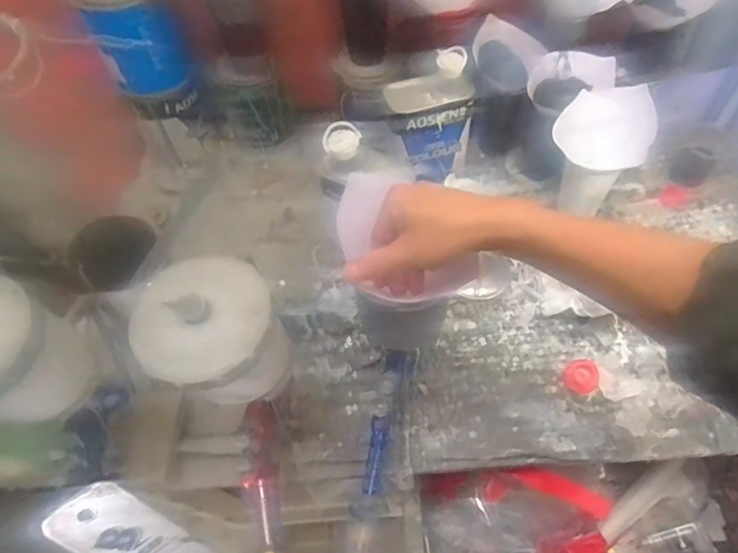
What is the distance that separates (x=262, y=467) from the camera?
0.518m

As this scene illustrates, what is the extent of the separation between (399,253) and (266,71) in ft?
1.719

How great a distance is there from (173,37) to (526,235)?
0.614 meters

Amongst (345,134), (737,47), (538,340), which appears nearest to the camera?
(345,134)

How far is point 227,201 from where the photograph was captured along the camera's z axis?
0.825 metres

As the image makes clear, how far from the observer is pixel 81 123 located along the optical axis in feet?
3.278

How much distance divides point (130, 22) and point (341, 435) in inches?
23.18

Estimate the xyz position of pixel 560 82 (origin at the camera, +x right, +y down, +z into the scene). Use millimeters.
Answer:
(269, -271, 704)

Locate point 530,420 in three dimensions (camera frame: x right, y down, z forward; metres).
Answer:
(0.199, 0.178, 0.613)

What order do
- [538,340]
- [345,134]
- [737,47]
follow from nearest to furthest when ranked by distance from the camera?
[345,134] → [538,340] → [737,47]

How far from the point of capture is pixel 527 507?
0.680 metres

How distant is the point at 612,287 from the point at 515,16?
23.05 inches

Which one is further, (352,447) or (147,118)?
(147,118)

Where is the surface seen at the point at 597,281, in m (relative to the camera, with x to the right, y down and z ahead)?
(0.151, 0.003, 0.325)

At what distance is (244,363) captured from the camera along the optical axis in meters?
0.374

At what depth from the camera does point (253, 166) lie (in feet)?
2.816

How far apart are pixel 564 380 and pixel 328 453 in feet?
1.005

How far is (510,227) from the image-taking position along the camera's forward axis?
0.340 m

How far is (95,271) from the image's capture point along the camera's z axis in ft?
2.087

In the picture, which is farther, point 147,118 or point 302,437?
point 147,118

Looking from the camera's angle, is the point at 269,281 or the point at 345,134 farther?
the point at 269,281

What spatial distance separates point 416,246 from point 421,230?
0.013 metres

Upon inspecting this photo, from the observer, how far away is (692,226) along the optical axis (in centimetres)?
74.7
